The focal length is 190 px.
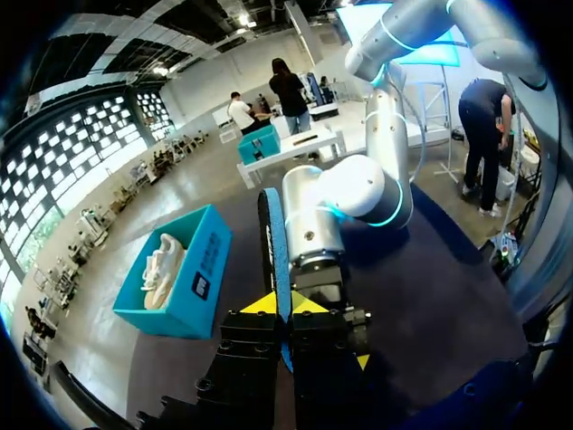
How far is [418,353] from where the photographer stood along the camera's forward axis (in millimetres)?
194

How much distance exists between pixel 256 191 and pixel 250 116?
3.312 meters

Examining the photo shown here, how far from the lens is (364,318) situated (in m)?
0.232

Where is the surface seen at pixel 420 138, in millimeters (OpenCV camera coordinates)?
(1957, -1137, 2134)

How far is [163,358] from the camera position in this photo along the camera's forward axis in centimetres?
31.4

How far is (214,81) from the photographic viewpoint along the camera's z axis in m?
5.918

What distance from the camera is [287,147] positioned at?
54.17 inches

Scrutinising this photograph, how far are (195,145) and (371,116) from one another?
338.56 inches

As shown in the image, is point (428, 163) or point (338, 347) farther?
point (428, 163)

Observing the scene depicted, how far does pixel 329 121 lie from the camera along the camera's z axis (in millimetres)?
3805

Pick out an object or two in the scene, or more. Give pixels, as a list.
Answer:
- insole [274,236]

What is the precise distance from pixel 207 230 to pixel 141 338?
1.434ft

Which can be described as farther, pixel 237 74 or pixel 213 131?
pixel 213 131

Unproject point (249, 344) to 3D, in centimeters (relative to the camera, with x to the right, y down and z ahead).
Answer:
(-1.6, 5.6, 6.9)

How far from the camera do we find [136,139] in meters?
5.964

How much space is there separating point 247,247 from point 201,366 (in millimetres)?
366

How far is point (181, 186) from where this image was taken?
470.2 centimetres

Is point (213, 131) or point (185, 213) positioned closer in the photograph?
point (185, 213)
